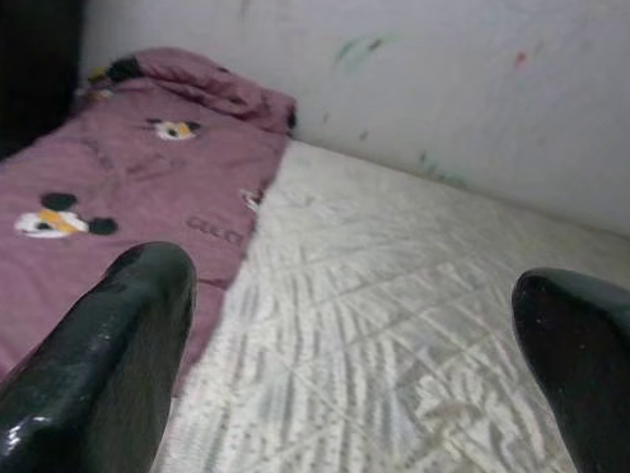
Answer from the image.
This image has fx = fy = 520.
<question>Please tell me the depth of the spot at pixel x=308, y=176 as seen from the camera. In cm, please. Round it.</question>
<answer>127 centimetres.</answer>
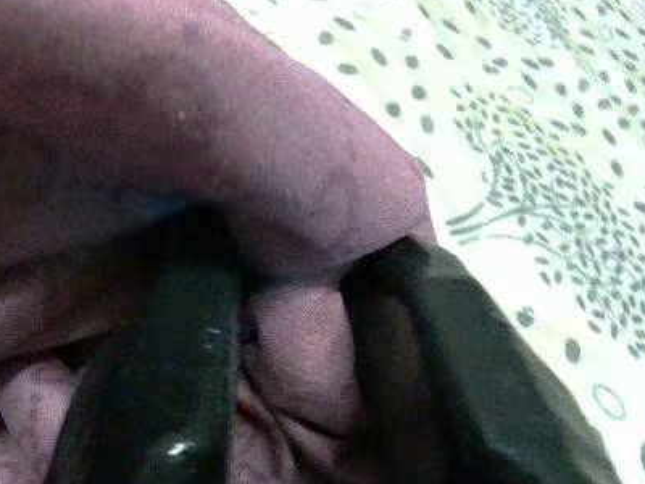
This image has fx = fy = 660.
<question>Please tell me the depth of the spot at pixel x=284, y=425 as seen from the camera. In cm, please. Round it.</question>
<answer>8 centimetres.</answer>
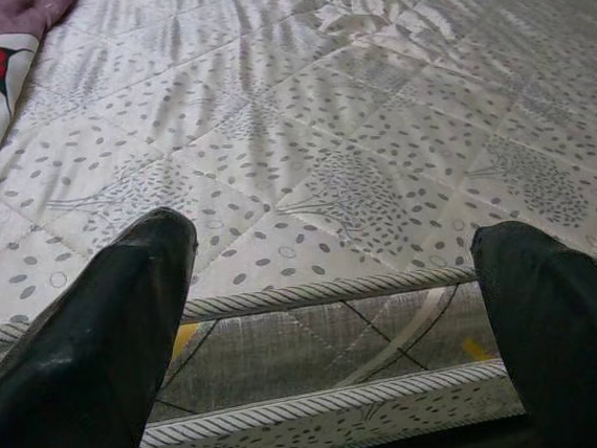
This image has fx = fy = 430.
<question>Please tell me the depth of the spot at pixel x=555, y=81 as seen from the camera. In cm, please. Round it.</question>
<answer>48 centimetres.</answer>
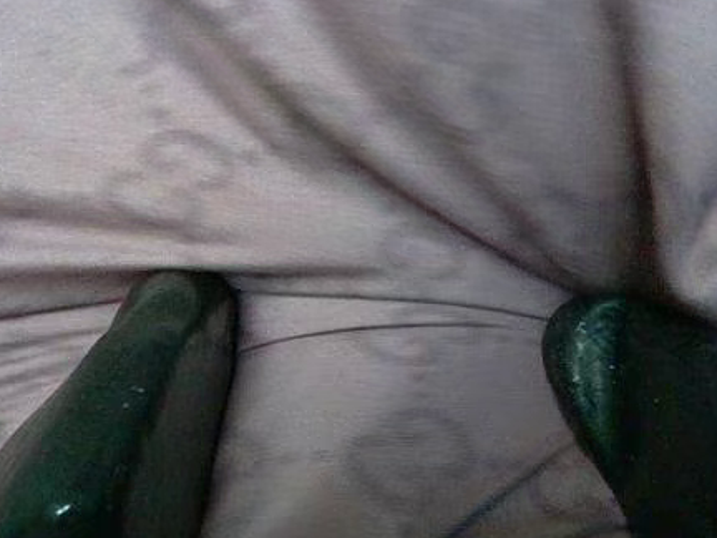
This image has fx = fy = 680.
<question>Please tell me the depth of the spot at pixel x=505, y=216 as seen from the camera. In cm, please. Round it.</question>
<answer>8 centimetres.</answer>
